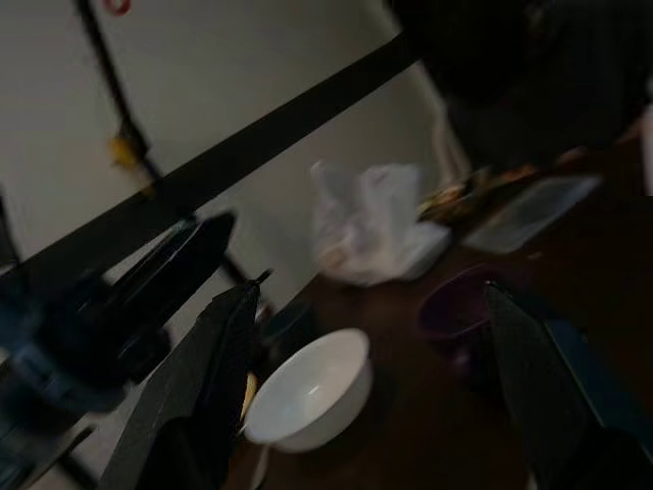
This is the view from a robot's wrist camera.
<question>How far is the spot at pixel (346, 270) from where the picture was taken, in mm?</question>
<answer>718 mm</answer>
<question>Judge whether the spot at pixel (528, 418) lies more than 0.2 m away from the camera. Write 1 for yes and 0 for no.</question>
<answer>0</answer>
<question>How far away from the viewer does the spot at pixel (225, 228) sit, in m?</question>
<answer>0.222 m</answer>
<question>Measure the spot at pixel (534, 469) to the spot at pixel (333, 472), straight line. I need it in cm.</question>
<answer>33.6 cm</answer>
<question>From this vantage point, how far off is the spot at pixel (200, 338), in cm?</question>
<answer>8.2 cm</answer>
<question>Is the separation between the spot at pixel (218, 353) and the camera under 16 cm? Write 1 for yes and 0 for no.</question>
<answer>1</answer>
